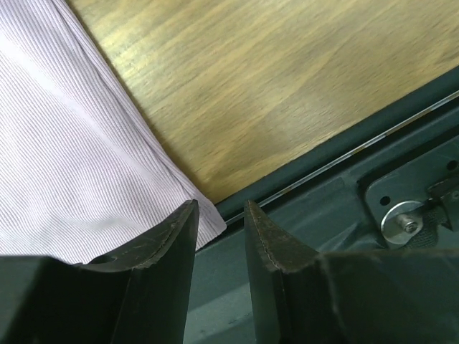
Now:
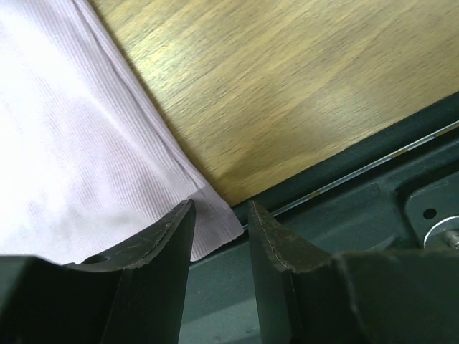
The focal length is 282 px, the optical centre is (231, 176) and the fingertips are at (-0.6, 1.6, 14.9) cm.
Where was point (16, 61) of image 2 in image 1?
out of view
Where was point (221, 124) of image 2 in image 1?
[203, 128]
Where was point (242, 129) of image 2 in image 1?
[223, 132]
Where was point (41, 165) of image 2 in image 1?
[20, 172]
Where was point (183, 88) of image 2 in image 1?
[167, 95]
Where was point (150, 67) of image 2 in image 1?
[135, 75]
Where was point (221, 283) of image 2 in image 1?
[204, 278]
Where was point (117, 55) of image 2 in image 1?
[102, 64]
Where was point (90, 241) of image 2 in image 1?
[72, 247]
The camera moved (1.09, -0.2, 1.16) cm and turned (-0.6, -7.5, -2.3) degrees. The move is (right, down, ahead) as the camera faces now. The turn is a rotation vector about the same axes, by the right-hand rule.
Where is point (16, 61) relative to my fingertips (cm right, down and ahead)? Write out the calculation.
Match in image 1: out of view, so can't triangulate
Estimated depth ≈ 13.6 cm
Right of the camera = (x − centre x) × depth ÷ focal length = (16 − 231) × 13.6 ÷ 282 = -10.4 cm
Down from the camera = (y − centre y) × depth ÷ focal length = (61 − 176) × 13.6 ÷ 282 = -5.5 cm
From the fingertips = (right, down, depth) − fingertips = (-10.4, -5.5, 13.6) − (-0.6, 1.6, 14.9) = (-9.8, -7.1, -1.3) cm
Would the fingertips close on that exact spot? no
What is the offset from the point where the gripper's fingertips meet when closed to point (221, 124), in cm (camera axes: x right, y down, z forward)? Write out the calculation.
Match in image 1: (203, 128)
Lens distortion: small
Corrected for the turn = (203, 128) rotated by (0.6, 7.5, 2.3) degrees = (242, 125)
Shift in x = 242 − 221 = 21 px
Pixels from centre = 242 − 231 = 11 px
Depth = (focal length × move right − pixels from centre × move ahead) ÷ shift = (282 × 1.09 − 11 × 1.16) ÷ 21 = (307.38 − 12.76) ÷ 21 = 294.62 ÷ 21 = 14.0 cm
Right of the camera = (x − centre x) × depth ÷ focal length = (221 − 231) × 14.0 ÷ 282 = -0.5 cm
Down from the camera = (y − centre y) × depth ÷ focal length = (124 − 176) × 14.0 ÷ 282 = -2.6 cm
From the fingertips = (right, down, depth) − fingertips = (-0.5, -2.6, 14.0) − (-0.6, 1.6, 14.9) = (0.1, -4.2, -0.9) cm
Would the fingertips close on that exact spot? no
